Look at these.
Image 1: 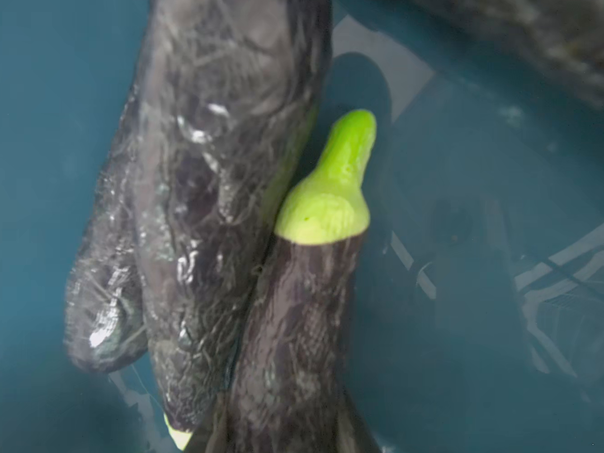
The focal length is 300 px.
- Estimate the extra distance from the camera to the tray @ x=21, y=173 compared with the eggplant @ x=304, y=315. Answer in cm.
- 2.5cm, approximately.
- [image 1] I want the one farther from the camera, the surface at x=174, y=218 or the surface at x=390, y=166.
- The surface at x=390, y=166 sits farther back.
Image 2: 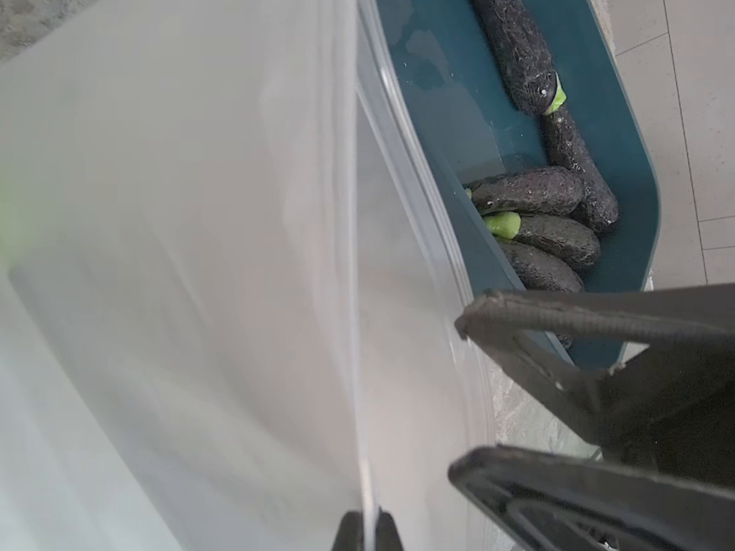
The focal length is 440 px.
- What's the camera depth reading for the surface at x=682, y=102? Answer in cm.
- Depth: 57.0cm.
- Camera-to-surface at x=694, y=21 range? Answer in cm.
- Maybe 53.9cm.
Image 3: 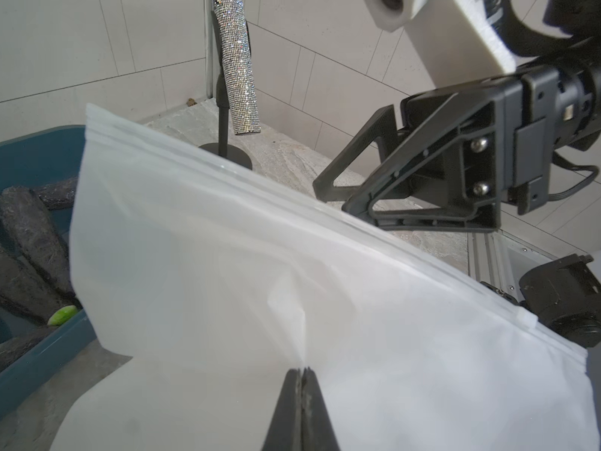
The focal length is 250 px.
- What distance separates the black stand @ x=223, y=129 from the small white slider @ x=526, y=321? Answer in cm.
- 44.4cm or so.
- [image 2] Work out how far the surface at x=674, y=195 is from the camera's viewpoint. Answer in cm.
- That's 60.5cm.
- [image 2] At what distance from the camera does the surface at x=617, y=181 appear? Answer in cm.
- I'd estimate 44.2cm.
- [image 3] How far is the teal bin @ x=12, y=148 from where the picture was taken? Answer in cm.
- The depth is 32.0cm.
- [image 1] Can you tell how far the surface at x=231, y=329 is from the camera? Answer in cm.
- That's 7.5cm.
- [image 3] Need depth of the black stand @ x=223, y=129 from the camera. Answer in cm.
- Estimated at 43.7cm.
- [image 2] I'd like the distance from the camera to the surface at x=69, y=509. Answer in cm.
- The camera is 17.8cm from the surface at x=69, y=509.
